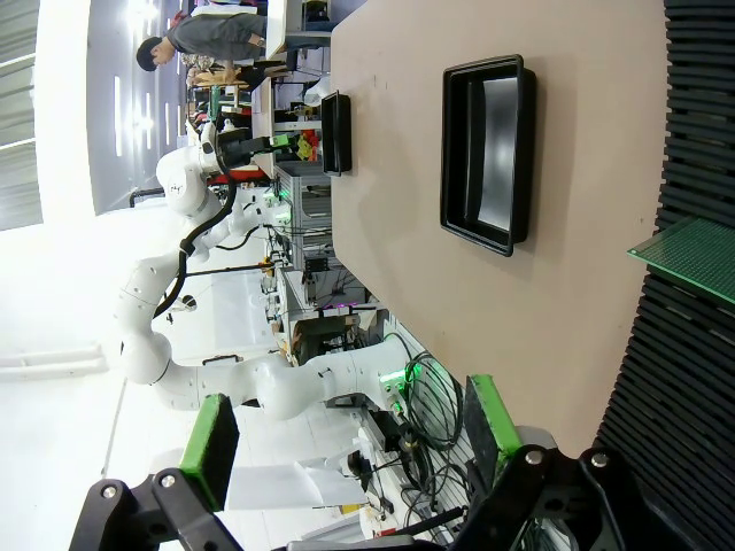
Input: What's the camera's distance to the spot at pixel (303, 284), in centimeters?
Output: Roughly 314.1 cm.
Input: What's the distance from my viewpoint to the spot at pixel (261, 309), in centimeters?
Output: Roughly 268.9 cm.
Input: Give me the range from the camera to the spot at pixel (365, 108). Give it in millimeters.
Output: Roughly 759 mm.
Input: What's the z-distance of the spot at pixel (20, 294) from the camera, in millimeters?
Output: Roughly 3258 mm.
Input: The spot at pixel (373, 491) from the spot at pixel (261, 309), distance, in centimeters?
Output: Roughly 168.9 cm.
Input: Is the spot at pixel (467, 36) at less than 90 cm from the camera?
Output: Yes.
